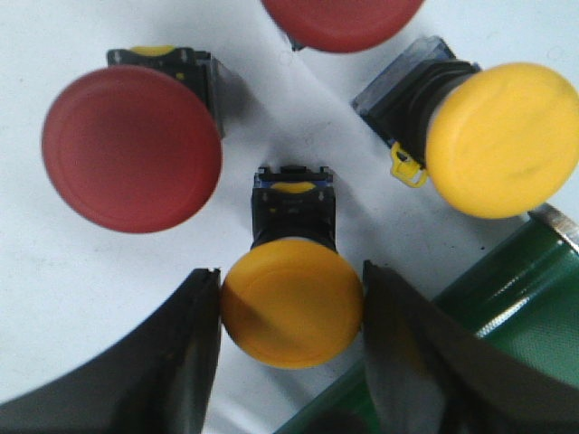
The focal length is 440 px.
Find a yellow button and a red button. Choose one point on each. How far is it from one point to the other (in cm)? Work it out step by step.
Yellow button: at (503, 140), depth ≈ 10.6 cm
Red button: at (131, 142), depth ≈ 9.7 cm
Offset in the image plane ≈ 8.5 cm
Depth offset = 10.6 - 9.7 = 0.9 cm
Total distance = √(offset in the image plane² + depth offset²) = √(8.5² + 0.9²) = 8.5 cm
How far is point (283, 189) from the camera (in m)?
0.15
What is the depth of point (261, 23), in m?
0.16
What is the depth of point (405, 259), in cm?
20.4
